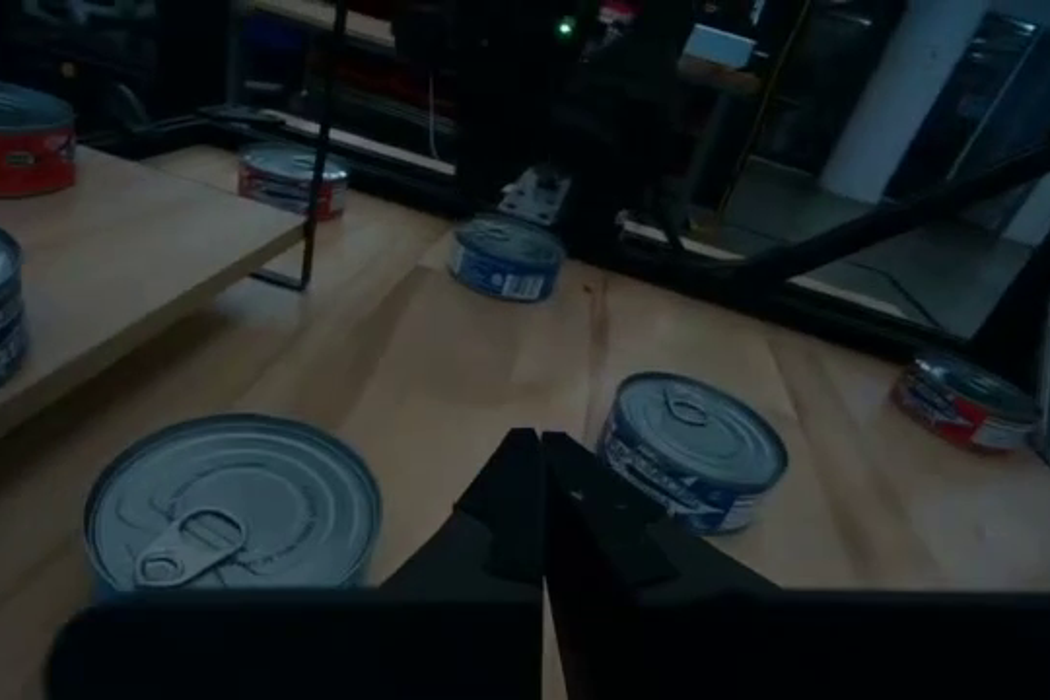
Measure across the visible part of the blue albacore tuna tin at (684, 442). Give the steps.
True size ≈ 7.8 cm
Opposite edges: (619, 393), (759, 498)
Size in pixels = sqrt((759 - 619)^2 + (498 - 393)^2) = 175 px
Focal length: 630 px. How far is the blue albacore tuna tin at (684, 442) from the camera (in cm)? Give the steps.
Depth = focal length * true size / size in pixels = 630 * 7.8 / 175 = 28.1 cm
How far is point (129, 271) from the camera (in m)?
0.27
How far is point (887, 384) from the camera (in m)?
0.49
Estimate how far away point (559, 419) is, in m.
0.34
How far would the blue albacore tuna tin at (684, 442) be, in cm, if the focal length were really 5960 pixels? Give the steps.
Depth = focal length * true size / size in pixels = 5960 * 7.8 / 175 = 265.6 cm
